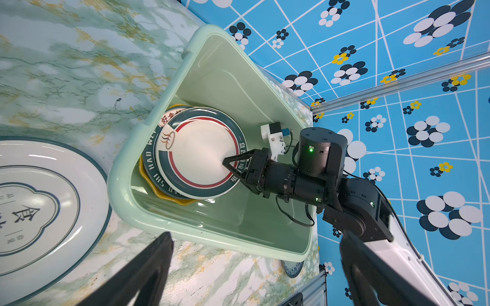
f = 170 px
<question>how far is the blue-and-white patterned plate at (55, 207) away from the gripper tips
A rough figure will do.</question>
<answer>31 centimeters</answer>
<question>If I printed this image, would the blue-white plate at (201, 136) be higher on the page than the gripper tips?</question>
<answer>yes</answer>
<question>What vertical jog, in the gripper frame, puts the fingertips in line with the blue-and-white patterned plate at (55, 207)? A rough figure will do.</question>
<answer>down by 9 centimeters</answer>
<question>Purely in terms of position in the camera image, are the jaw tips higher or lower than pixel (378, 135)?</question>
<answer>lower</answer>
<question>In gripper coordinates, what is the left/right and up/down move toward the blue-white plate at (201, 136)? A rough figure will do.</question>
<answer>left by 11 centimeters, down by 6 centimeters</answer>
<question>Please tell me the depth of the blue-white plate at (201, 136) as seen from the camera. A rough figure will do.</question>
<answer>36 centimeters</answer>
